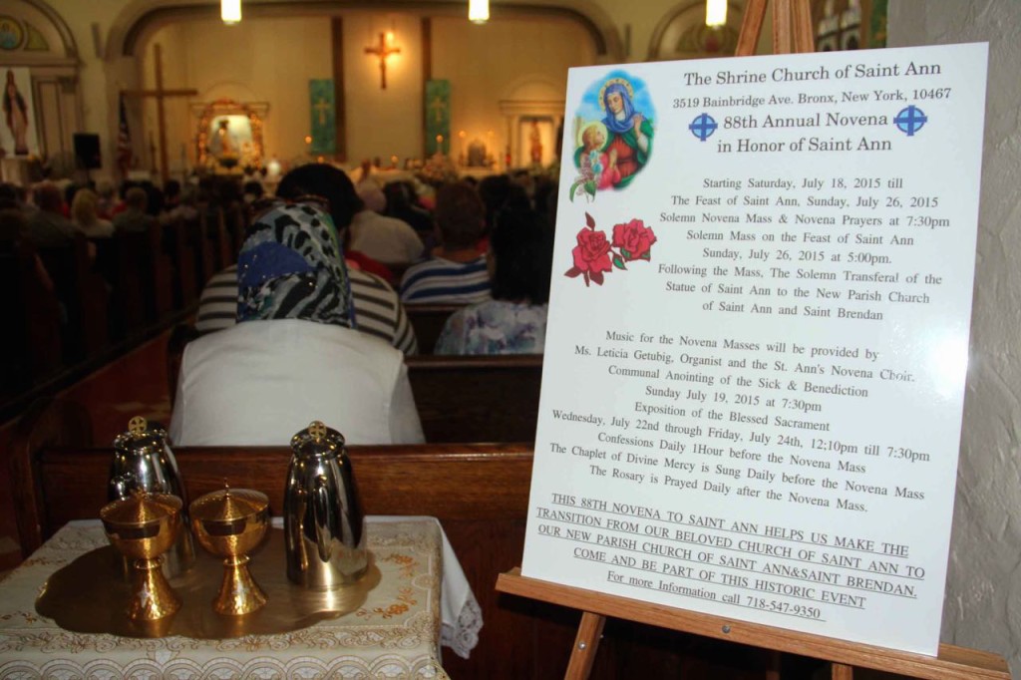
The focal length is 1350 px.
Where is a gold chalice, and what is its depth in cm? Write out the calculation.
Position in the image: (145, 548)
Opposite edges: (139, 493), (155, 620)
Size in the image = √((155 - 139)² + (620 - 493)²) = 128 px
Real size ≈ 21.0 cm
Depth = focal length × real size / size in the image = 1350 × 21.0 / 128 = 221.5 cm
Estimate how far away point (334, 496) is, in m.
2.257
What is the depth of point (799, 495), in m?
2.034
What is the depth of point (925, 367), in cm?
197.3
